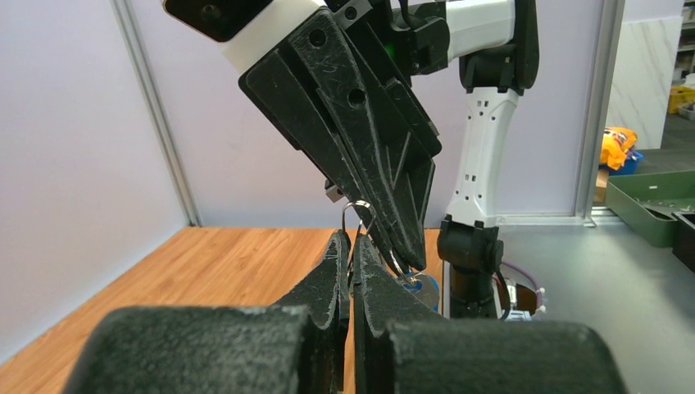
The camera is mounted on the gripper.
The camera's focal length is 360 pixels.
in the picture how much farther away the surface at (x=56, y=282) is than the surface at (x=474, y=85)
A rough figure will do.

20 cm.

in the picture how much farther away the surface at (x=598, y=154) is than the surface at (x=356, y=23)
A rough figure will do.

56 cm.

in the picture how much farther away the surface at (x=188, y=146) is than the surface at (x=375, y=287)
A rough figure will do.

87 cm.

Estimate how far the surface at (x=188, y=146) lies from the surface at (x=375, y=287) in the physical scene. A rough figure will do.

100 cm.

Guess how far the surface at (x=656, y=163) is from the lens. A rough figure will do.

285 cm.

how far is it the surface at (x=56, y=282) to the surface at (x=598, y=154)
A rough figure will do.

113 cm.

